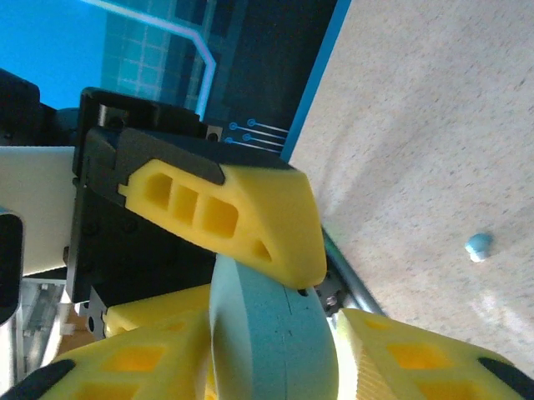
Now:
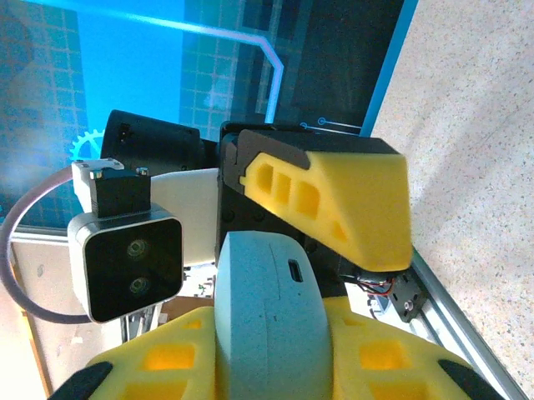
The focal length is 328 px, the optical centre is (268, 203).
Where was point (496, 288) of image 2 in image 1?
[406, 281]
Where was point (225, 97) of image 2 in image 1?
[152, 88]
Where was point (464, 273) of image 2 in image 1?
[380, 269]
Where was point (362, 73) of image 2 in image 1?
[292, 80]
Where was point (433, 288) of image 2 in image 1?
[353, 284]
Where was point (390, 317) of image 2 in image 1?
hidden
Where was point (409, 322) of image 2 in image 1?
[330, 317]
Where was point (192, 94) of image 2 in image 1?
[115, 81]
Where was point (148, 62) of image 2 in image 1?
[63, 39]
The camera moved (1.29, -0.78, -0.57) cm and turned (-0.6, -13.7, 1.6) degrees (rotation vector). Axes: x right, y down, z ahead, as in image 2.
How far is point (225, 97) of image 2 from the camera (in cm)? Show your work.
Same point in image 1: (152, 88)
Lens distortion: small
Corrected for the turn = (152, 88) rotated by (0.6, 13.7, -1.6) degrees = (232, 92)
Disparity in x = 232 − 225 = 7 px, too small to triangulate
Depth by eye ≈ 69.9 cm
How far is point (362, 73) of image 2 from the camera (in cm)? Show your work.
Same point in image 1: (292, 80)
Lens distortion: small
Corrected for the turn = (292, 80) rotated by (0.6, 13.7, -1.6) degrees = (370, 68)
Disparity in x = 370 − 362 = 8 px, too small to triangulate
Depth by eye ≈ 70.0 cm
